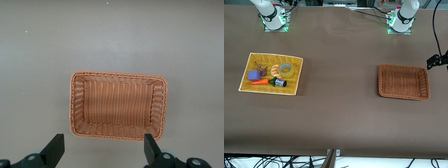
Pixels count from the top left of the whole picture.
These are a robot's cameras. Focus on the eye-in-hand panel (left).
The brown basket at (119, 74) sits 0.471 m from the camera.
The surface at (44, 60) appears at a camera distance of 0.533 m.
Relative to the camera, the surface at (29, 9) sits at a depth of 0.512 m.
